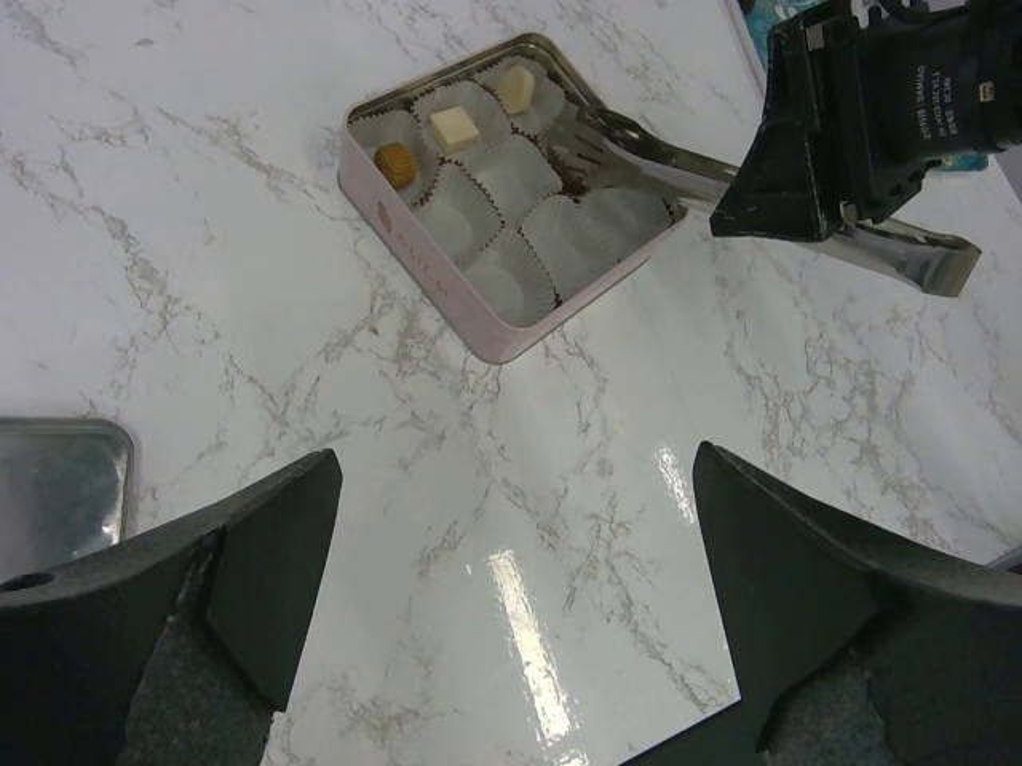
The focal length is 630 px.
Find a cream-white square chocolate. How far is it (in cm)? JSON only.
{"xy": [452, 126], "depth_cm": 44.2}
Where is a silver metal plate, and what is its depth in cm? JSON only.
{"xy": [66, 469], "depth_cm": 32.2}
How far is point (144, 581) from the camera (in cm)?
7.5
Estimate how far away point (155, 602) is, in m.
0.075
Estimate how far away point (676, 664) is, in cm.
39.4
